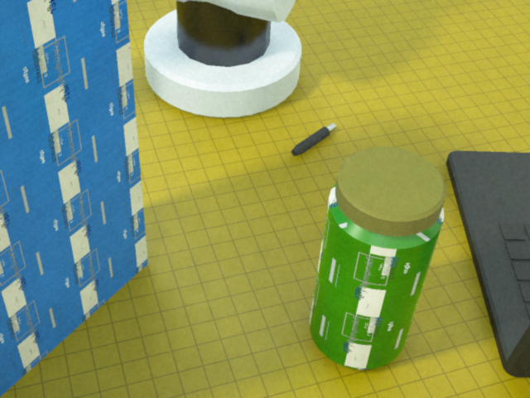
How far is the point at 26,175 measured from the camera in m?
0.392

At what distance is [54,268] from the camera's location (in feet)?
1.472

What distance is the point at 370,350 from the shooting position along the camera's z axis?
46.8 cm

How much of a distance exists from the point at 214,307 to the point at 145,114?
0.216m

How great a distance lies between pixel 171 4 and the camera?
0.791 metres

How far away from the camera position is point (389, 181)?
41.1 centimetres

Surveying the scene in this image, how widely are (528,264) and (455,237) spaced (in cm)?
5.8

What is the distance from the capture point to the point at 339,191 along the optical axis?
409 mm

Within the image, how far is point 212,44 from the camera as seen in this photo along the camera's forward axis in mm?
642

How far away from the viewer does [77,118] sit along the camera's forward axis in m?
0.405

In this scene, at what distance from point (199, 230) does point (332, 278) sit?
0.156 m

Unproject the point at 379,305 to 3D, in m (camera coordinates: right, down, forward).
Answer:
(0.065, 0.061, 0.437)

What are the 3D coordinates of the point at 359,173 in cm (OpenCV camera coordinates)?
(5.1, -1.4, 41.4)

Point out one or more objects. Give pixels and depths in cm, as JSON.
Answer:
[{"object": "plug", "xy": [313, 139], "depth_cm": 63.7}]

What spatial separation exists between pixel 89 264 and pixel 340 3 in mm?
455

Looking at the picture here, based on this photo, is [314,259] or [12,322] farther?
[314,259]

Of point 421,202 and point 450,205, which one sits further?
point 450,205

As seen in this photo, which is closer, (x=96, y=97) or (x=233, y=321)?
(x=96, y=97)
